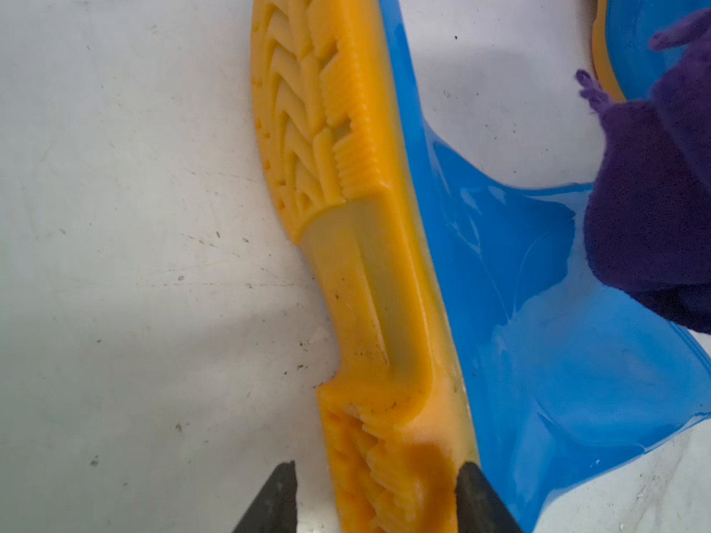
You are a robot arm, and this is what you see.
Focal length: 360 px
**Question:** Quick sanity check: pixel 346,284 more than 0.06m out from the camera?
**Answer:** yep

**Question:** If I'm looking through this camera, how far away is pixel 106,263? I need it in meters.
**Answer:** ~0.12m

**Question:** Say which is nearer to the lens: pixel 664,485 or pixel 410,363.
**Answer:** pixel 410,363

